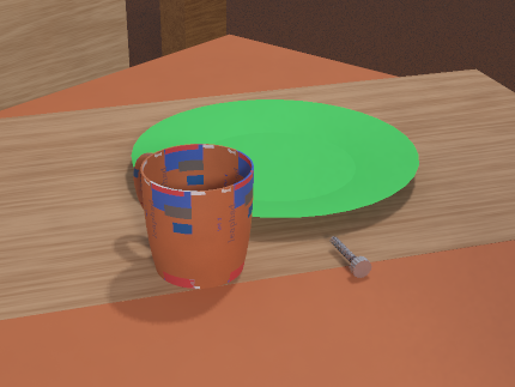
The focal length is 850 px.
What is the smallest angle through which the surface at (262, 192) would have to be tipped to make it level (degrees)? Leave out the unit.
0
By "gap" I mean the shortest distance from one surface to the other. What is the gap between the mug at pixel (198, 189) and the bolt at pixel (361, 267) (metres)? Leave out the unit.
0.064
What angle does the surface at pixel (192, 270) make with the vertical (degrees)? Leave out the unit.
9
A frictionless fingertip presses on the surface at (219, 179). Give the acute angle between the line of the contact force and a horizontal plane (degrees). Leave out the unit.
2
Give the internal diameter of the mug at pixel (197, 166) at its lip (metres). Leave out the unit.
0.073
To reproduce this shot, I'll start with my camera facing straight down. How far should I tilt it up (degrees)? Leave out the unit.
63
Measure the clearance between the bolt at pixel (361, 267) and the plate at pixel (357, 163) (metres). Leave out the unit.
0.021
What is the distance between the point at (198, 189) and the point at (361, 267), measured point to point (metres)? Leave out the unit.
0.130
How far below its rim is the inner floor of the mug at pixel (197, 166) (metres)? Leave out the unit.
0.069
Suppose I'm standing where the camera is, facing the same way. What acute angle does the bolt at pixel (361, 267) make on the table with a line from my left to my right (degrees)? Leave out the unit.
67
